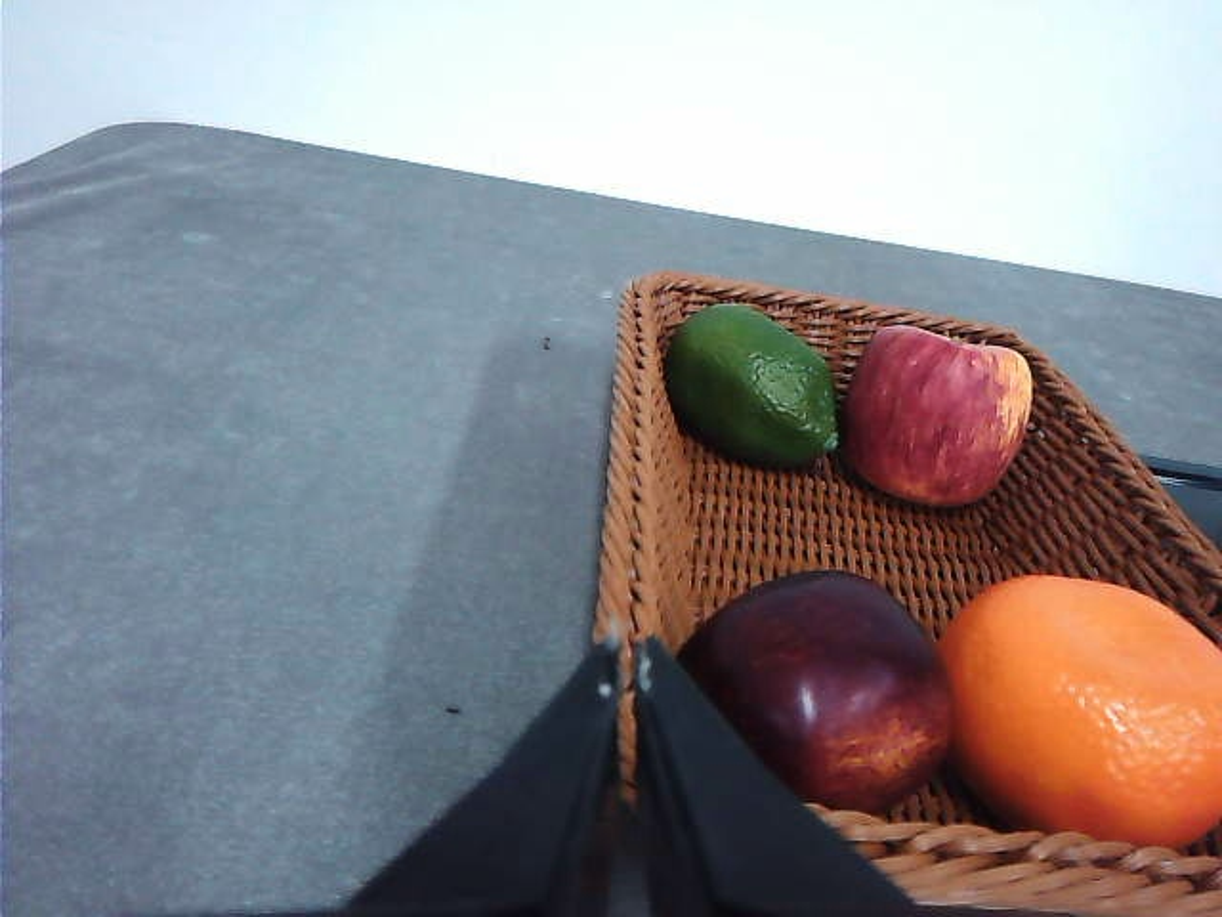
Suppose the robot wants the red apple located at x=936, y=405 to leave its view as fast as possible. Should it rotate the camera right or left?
left
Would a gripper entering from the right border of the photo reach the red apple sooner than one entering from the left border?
yes
